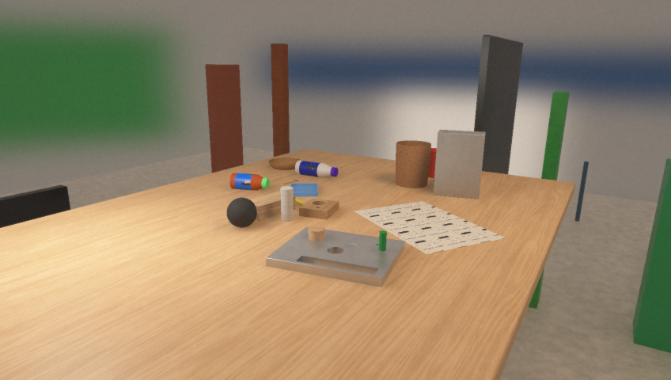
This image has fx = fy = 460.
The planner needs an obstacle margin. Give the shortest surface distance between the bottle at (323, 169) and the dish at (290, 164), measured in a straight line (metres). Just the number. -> 0.044
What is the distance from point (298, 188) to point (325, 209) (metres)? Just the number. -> 0.262
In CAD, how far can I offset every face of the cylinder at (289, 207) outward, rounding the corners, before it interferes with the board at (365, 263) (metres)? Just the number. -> 0.089
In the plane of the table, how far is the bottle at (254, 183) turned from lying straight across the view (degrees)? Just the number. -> 13
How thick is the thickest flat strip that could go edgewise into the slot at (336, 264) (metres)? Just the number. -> 0.026
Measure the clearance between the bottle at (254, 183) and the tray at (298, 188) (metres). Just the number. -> 0.060
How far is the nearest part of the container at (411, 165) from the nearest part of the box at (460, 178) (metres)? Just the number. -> 0.034
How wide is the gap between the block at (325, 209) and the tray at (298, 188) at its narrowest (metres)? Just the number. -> 0.090
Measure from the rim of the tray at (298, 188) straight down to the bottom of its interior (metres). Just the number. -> 0.008
